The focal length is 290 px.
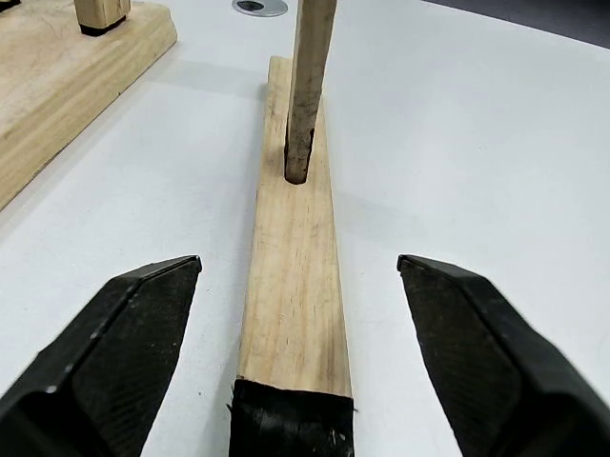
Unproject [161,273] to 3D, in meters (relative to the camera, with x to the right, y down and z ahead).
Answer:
(-0.038, 0.007, 0.079)

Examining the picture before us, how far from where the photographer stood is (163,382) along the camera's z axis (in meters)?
0.080

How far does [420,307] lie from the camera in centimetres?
8.6

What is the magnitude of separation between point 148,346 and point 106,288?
0.018 metres

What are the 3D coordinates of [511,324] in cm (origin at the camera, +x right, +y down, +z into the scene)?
(4.2, 1.5, 5.8)

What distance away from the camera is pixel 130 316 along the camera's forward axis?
0.062 metres

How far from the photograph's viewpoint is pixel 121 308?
6.1 centimetres

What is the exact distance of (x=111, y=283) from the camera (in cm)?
7.4

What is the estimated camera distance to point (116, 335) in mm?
62

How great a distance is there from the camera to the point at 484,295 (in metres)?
0.065

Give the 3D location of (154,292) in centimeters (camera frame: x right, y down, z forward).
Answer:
(-3.6, 1.1, 7.1)

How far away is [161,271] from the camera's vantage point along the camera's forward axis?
0.264 ft

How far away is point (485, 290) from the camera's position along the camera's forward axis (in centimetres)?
6.6

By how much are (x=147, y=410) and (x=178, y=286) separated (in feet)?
0.110
